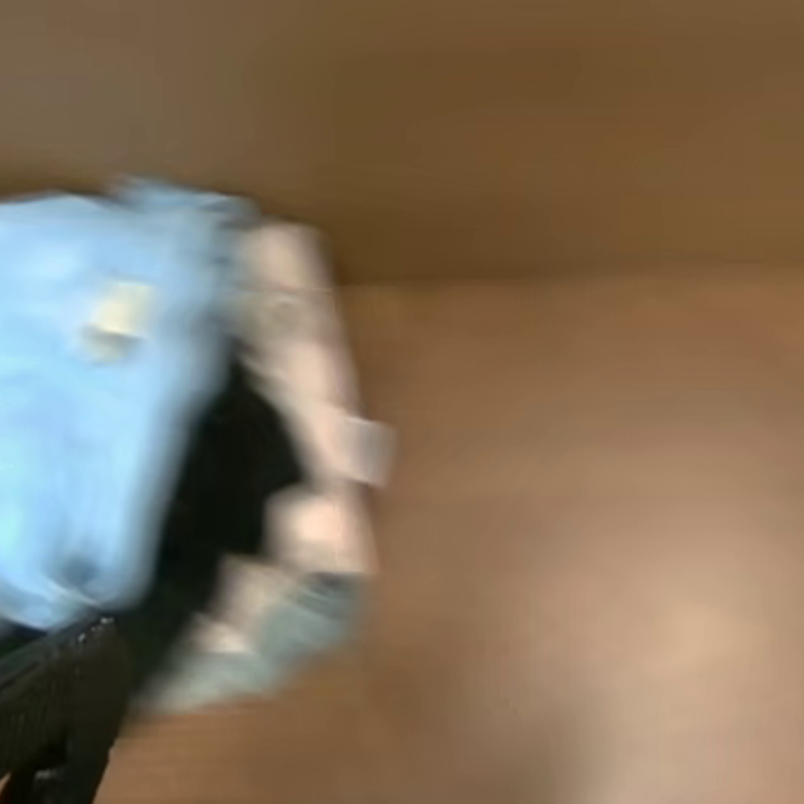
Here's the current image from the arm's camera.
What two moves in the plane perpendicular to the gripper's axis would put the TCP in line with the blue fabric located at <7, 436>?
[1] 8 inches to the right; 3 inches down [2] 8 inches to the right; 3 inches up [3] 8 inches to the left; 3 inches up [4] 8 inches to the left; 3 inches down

4

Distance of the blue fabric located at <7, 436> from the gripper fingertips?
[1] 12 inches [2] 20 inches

1

